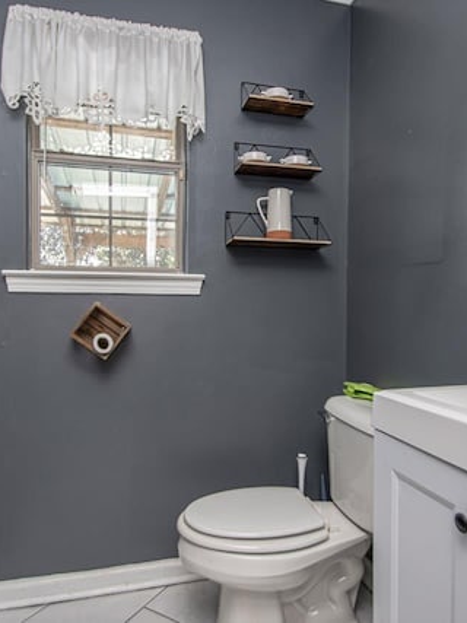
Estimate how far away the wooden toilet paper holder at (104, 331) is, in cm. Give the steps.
Opposite edges: (80, 318), (120, 346)
Real span ≈ 19.2 cm
Span in the image = √((120 − 80)² + (346 − 318)²) = 49 px
Focal length ≈ 430 px
Distance from the camera = focal length × real span ÷ span in the image = 430 × 19.2 ÷ 49 = 168.5 cm
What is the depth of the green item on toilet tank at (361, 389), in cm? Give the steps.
Opposite edges: (342, 385), (378, 391)
Real span ≈ 13.2 cm
Span in the image = √((378 − 342)² + (391 − 385)²) = 36 px
Distance from the camera = focal length × real span ÷ span in the image = 430 × 13.2 ÷ 36 = 157.7 cm
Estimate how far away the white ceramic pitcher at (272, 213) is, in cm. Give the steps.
Opposite edges: (274, 187), (274, 239)
Real span ≈ 21.8 cm
Span in the image = 239 − 187 = 52 px
Distance from the camera = focal length × real span ÷ span in the image = 430 × 21.8 ÷ 52 = 180.3 cm
